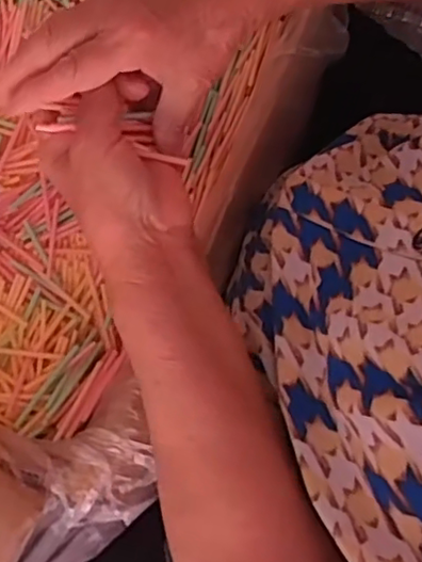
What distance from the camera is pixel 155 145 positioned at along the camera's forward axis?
0.372m

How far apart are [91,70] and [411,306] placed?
7.60 inches

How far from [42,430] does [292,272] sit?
7.88 inches

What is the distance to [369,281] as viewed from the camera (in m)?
0.343

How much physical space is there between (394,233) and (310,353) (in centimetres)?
7.6

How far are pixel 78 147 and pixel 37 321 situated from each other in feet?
0.567

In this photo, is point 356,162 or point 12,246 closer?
point 356,162

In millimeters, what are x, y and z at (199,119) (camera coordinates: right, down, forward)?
(-8, -121, 469)

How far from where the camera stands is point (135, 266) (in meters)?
0.328

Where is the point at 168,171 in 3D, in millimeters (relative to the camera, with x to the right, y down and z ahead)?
(-24, -63, 359)

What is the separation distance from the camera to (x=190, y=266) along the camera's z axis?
1.129 ft

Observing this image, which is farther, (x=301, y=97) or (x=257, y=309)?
(x=301, y=97)

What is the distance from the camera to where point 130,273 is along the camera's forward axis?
32.8 cm

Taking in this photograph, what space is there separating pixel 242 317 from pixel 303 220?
67 millimetres

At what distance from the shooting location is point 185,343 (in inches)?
13.03

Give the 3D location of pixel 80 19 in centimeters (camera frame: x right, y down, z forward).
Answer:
(-6.9, -14.0, 32.0)

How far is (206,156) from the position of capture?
47.4 cm

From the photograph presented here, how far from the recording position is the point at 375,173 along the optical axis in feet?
1.273

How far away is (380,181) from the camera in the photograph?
38.5 cm

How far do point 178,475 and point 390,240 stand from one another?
156 mm
